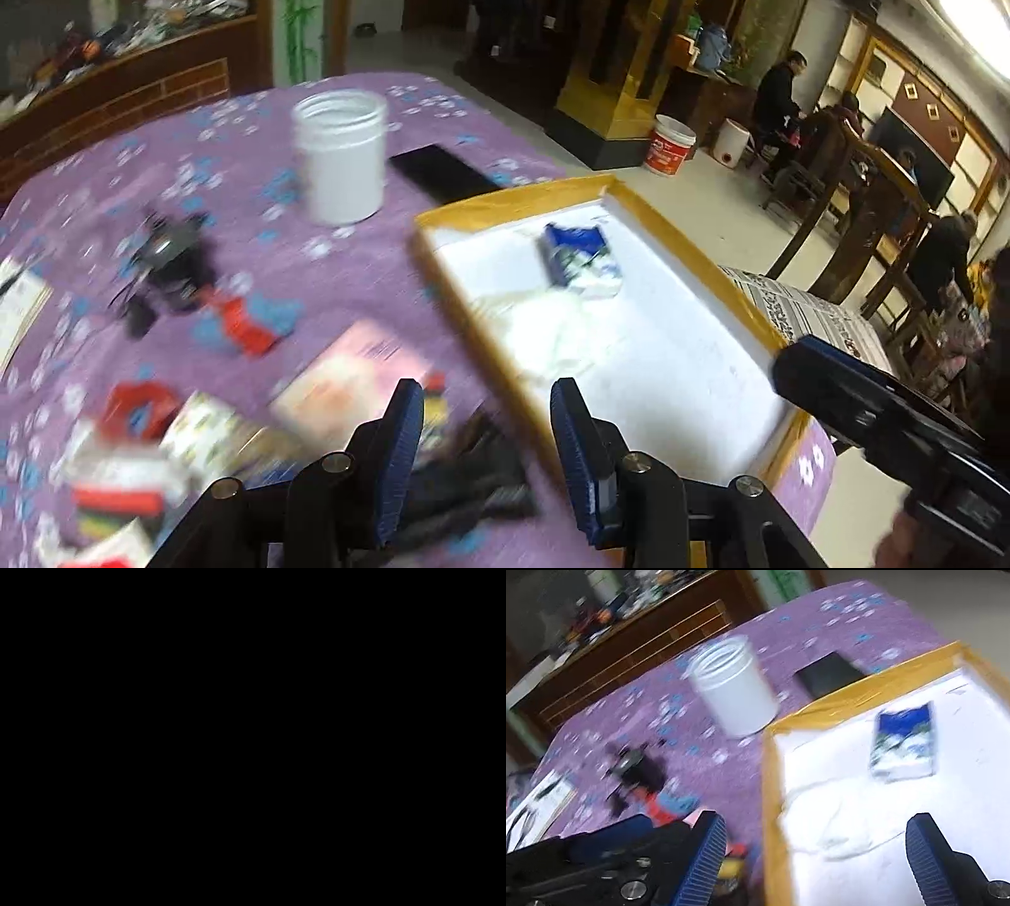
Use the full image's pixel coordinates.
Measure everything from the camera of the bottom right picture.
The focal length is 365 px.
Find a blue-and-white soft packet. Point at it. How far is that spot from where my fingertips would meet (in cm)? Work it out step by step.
Where the fingertips would meet: at (813, 821), depth ~ 12.9 cm
Blue-and-white soft packet: at (904, 745), depth ~ 30.7 cm
Forward = object depth - fingertip depth = 30.7 - 12.9 = 17.8 cm
Right of the fingertips ~ 8.0 cm
Down from the fingertips ~ -1.5 cm
Straight-line distance = sqrt(forward**2 + right**2 + down**2) = sqrt(17.8**2 + 8.0**2 + (-1.5)**2) = 19.6 cm
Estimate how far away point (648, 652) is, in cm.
130.5
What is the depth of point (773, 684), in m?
0.553
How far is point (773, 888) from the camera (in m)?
0.239
